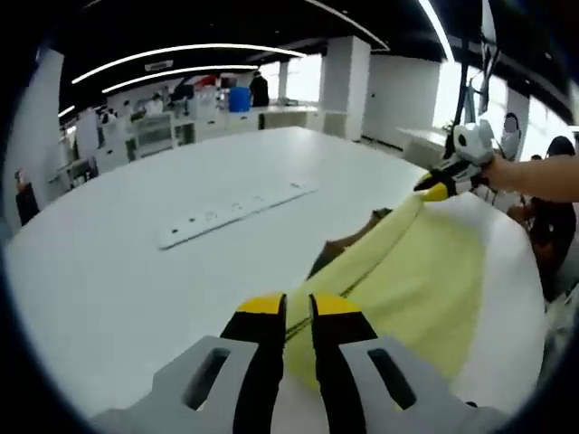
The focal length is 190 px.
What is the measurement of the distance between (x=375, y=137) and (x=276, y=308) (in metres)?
5.00

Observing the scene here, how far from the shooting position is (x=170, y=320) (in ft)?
0.43

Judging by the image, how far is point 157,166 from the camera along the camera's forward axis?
0.46m

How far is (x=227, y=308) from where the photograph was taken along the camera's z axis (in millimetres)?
155

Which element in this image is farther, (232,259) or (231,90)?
(231,90)

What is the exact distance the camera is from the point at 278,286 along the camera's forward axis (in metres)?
0.18

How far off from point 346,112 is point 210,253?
397.9 cm

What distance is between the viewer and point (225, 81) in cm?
377.3

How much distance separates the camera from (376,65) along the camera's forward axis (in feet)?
11.00

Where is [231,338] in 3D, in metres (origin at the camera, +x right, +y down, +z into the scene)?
(-0.027, 0.050, 0.062)

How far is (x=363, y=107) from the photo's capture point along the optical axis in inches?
143.37

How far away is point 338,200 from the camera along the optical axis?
1.079ft

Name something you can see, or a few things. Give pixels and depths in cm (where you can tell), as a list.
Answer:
- long white strip [235,210]: 28.7 cm
- round white table [136,280]
- brown sheet [343,244]: 23.1 cm
- seated person [552,217]
- pale yellow garment [425,271]: 18.8 cm

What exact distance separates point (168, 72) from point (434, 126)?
7.18 metres

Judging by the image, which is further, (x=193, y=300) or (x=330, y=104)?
(x=330, y=104)

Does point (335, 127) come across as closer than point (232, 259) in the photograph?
No

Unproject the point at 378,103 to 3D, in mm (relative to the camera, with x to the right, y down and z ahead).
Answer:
(1971, -2692, 3812)

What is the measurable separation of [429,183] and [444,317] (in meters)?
0.24
